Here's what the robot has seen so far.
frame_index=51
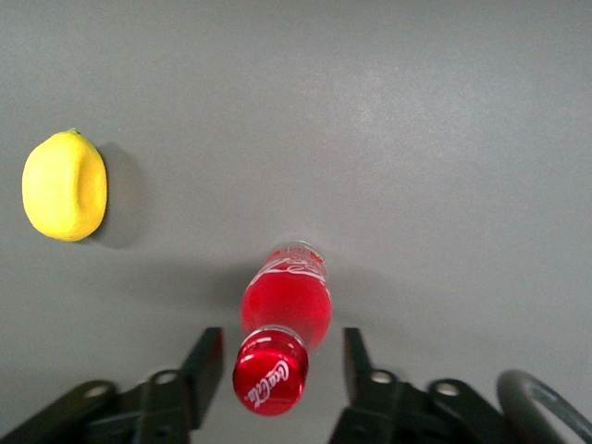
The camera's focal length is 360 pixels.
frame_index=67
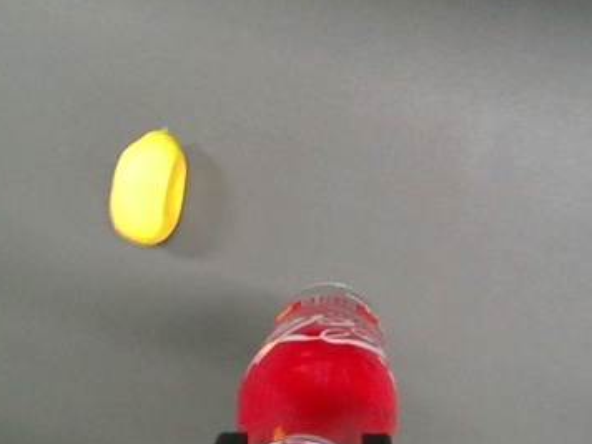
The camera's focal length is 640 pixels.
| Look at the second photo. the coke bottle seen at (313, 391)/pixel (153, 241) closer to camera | The coke bottle seen at (313, 391). |
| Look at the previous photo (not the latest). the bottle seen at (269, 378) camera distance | 4.7 inches. |
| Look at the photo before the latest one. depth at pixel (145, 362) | 12.5 inches. |
